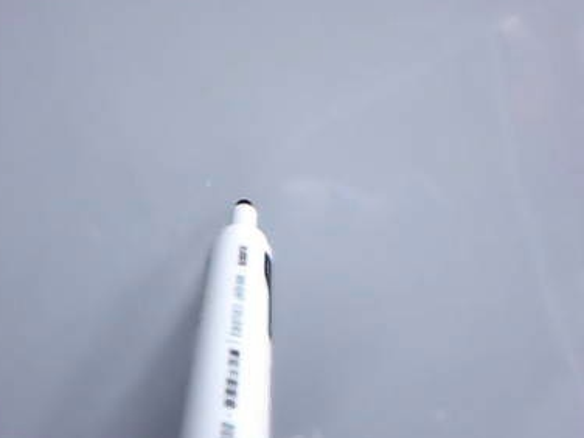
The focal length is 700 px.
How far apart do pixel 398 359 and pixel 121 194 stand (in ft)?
0.280

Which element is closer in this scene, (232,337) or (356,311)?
(232,337)

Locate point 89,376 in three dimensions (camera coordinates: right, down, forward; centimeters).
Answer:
(-5.3, 4.1, 18.4)

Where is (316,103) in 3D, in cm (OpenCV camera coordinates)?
(0.7, -3.1, 19.2)

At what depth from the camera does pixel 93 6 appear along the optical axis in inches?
7.70

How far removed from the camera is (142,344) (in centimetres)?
18.5

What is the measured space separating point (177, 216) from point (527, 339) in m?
0.097

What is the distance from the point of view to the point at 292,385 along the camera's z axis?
18.4 centimetres

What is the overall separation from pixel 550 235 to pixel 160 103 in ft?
0.360

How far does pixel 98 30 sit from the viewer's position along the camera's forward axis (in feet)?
0.639

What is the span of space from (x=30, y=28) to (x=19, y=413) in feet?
0.341

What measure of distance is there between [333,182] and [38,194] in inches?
3.11

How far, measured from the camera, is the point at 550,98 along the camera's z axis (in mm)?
192

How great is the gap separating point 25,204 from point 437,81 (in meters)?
0.116

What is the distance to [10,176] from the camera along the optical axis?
190 mm

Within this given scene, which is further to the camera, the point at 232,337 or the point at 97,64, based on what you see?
the point at 97,64

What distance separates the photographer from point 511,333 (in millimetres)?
185

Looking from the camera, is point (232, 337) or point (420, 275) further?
point (420, 275)

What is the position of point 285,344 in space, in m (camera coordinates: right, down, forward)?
(-0.002, 0.033, 0.185)

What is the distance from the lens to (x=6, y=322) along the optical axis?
0.609 ft

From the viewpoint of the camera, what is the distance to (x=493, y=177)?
18.9 centimetres
